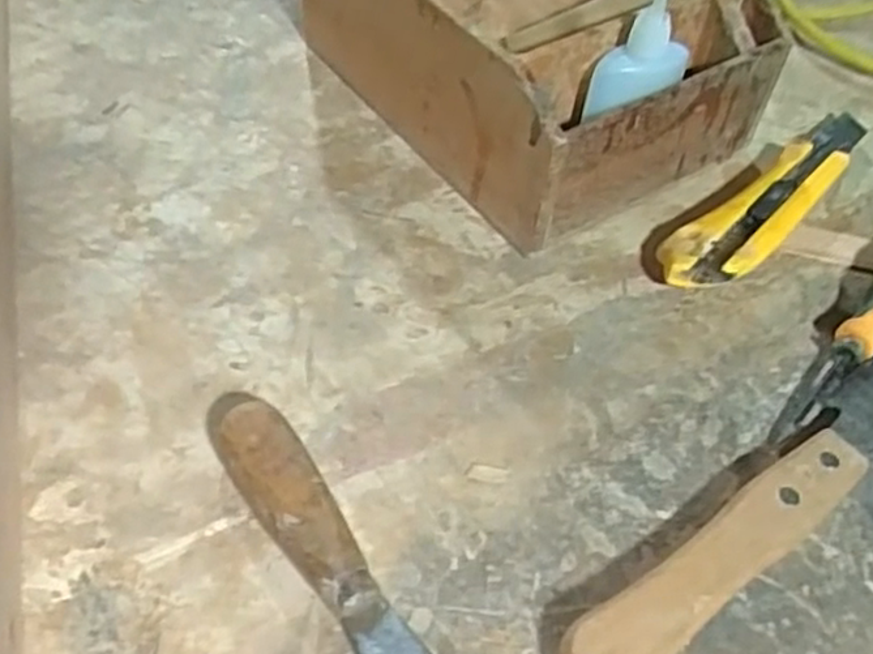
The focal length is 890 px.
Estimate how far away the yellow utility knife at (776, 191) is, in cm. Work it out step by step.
Edge pixels: (666, 284), (866, 131)
Real size across the view ~ 12.2 cm
Size in pixels = sqrt((866 - 666)**2 + (284 - 131)**2) = 252 px
Depth = focal length * real size / size in pixels = 890 * 12.2 / 252 = 43.1 cm
